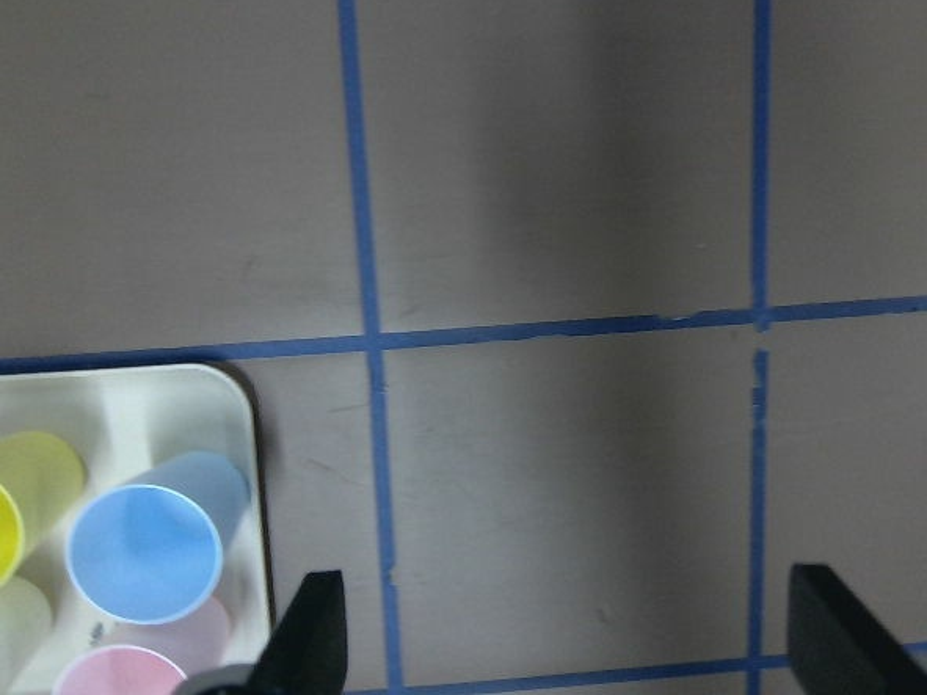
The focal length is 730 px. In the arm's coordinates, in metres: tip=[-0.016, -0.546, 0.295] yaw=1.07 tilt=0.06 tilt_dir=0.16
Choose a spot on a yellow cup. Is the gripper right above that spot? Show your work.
Yellow cup: at (39, 466)
Where the gripper would land: (509, 339)
Gap right in the image ≈ -0.273 m
Gap up in the image ≈ -0.064 m
Image right, in the arm's axes = (cos(yaw), sin(yaw)) = (cos(1.07), sin(1.07)) = (0.480, 0.877)
Image up, in the arm's axes = (-sin(yaw), cos(yaw)) = (-0.877, 0.480)
Move = gap right × image right + gap up × image up = -0.273 × (0.480, 0.877) + (-0.064) × (-0.877, 0.480) = (-0.075, -0.270) m
Goal = tip + move = (-0.016, -0.546) + (-0.075, -0.270) = (-0.091, -0.816) m
Distance to move = √((-0.075)² + (-0.270)²) = 0.280 m
Lined up (within 0.02 m)? 0.280 ≥ 0.02, so no
